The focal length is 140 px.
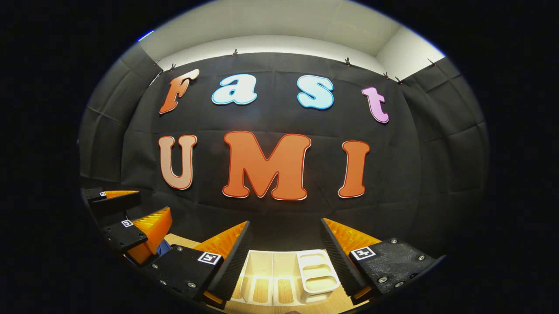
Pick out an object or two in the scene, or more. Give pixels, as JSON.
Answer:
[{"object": "white slotted rack", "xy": [284, 279]}]

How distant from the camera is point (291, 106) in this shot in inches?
22.87

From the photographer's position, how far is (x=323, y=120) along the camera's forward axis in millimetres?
587

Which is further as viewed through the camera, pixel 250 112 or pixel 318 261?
pixel 250 112

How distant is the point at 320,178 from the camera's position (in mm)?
574

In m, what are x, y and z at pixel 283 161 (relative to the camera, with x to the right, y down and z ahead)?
(0.013, -0.003, 0.549)

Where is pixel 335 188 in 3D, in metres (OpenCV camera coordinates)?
(0.242, 0.132, 0.581)

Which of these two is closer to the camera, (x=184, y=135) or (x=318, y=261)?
(x=318, y=261)

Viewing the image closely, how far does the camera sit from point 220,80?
1.896 feet

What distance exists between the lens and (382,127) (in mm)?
632

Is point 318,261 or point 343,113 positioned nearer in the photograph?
point 318,261

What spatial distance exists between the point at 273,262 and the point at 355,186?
1.669 feet

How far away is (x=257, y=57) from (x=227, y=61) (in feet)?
0.587

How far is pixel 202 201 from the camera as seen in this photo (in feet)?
1.807

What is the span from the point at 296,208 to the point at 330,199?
6.33 inches

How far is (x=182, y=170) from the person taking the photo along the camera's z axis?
54.5 cm

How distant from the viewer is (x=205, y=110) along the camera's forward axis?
0.559 metres

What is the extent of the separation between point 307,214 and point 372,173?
0.397m
